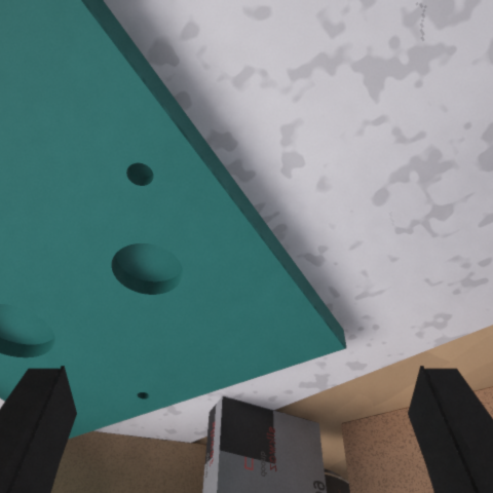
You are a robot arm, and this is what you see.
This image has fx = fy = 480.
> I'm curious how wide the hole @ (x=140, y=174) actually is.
7mm
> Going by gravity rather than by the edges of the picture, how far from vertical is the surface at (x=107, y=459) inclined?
0°
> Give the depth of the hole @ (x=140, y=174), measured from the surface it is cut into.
4mm
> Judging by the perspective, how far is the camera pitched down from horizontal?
49°
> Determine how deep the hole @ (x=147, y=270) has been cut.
6mm
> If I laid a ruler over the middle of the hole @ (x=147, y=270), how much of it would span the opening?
22mm
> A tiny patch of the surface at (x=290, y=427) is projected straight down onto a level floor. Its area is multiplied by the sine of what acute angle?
0°
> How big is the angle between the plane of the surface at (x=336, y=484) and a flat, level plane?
90°
